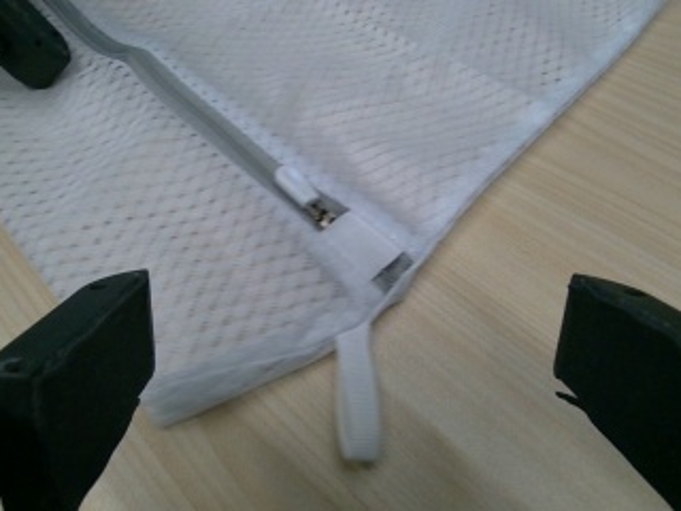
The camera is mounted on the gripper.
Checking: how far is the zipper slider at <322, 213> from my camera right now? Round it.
Roughly 0.17 meters.

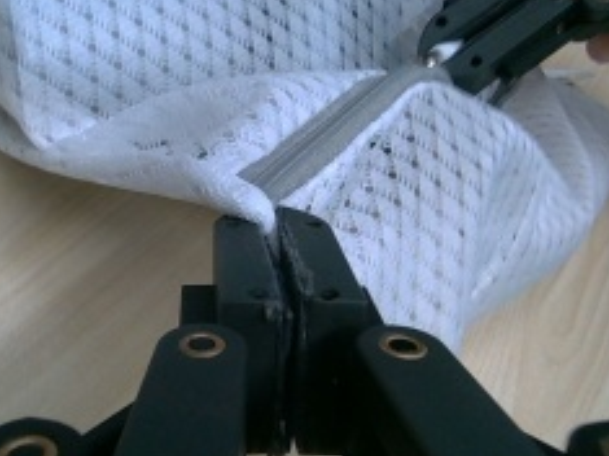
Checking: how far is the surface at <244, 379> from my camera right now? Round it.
Roughly 0.07 meters.

